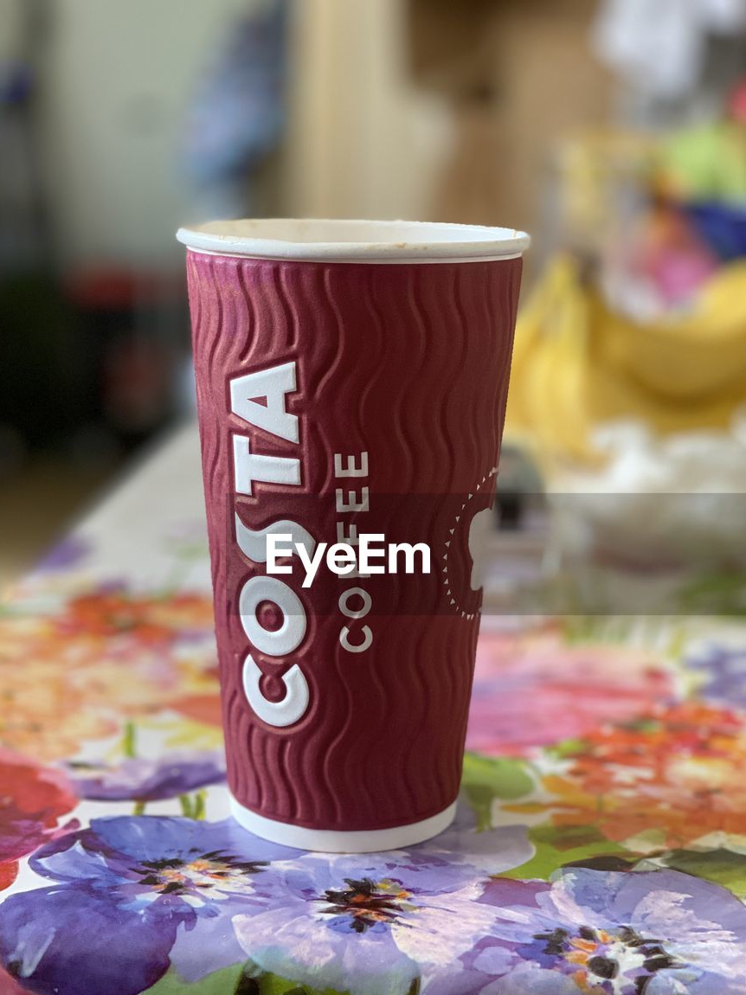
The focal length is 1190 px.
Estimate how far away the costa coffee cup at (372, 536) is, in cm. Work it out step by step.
Opposite edges: (352, 222), (352, 854)
True size ≈ 22.4 cm
Size in the image = 854 - 222 = 632 px
Distance from the camera = focal length * true size / size in the image = 1190 * 22.4 / 632 = 42.2 cm
